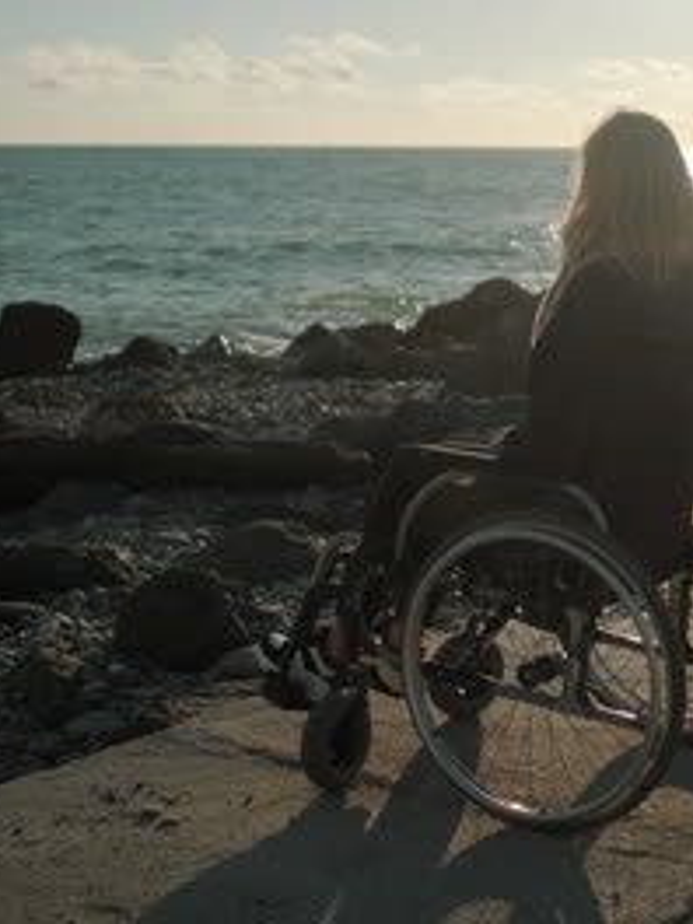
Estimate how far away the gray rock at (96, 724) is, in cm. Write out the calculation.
Opposite edges: (64, 732), (121, 717)
True size ≈ 17.2 cm
Size in pixels = √((121 − 64)² + (732 − 717)²) = 59 px
Focal length ≈ 1740 px
Depth = focal length × true size / size in pixels = 1740 × 17.2 / 59 = 507.3 cm
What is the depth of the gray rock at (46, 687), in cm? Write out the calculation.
Opposite edges: (47, 647), (47, 726)
True size ≈ 24.3 cm
Size in pixels = 726 − 647 = 79 px
Depth = focal length × true size / size in pixels = 1740 × 24.3 / 79 = 535.2 cm
